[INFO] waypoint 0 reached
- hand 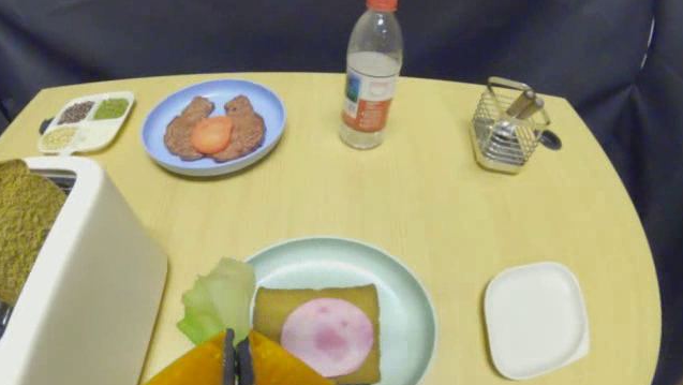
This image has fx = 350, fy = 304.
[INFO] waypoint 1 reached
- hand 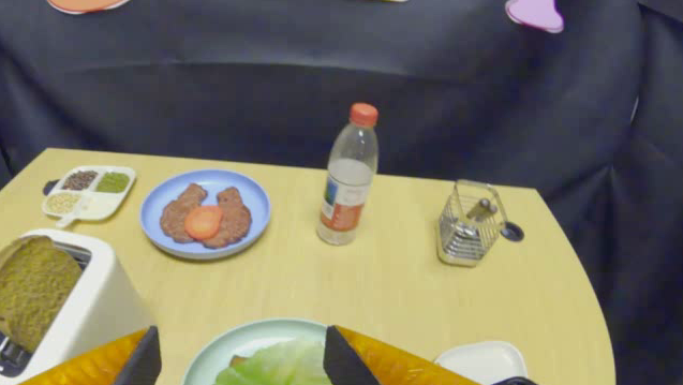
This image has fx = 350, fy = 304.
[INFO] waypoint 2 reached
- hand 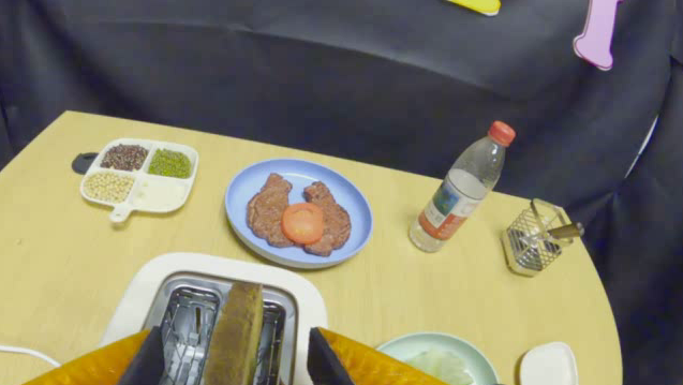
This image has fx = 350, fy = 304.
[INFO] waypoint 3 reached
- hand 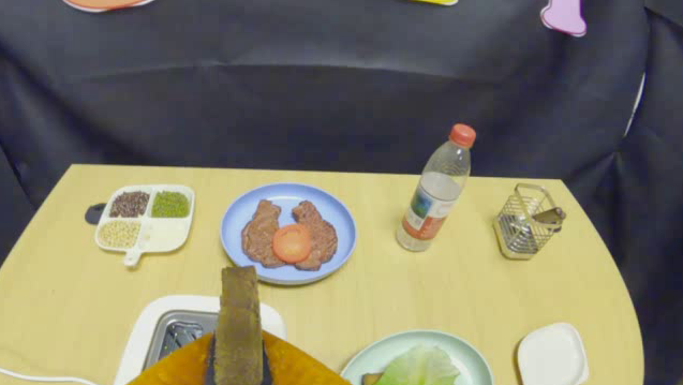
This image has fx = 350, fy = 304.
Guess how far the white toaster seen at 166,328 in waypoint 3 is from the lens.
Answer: 0.216 m
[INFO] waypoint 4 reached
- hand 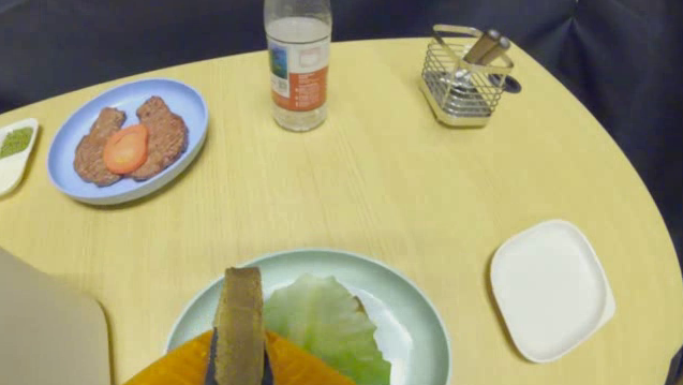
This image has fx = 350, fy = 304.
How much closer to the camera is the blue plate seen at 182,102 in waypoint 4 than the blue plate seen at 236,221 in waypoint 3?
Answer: 0.127 m
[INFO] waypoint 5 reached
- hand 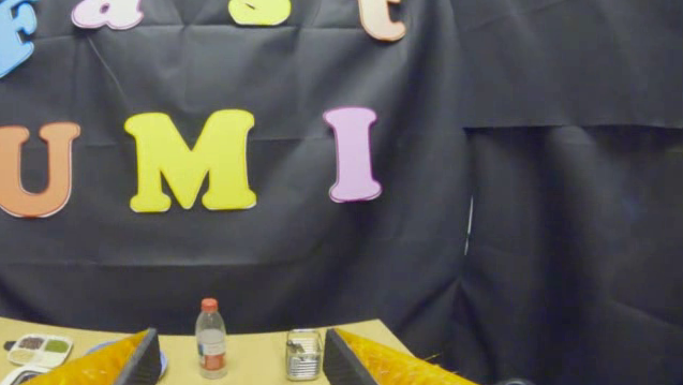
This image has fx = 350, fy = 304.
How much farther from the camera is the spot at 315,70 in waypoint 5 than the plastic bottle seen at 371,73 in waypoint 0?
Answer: 0.577 m
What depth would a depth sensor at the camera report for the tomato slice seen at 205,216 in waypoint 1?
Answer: 0.469 m
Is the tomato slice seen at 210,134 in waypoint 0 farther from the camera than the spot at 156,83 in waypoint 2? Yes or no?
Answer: No
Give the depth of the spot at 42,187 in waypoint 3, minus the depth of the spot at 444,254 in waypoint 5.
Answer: -0.487 m
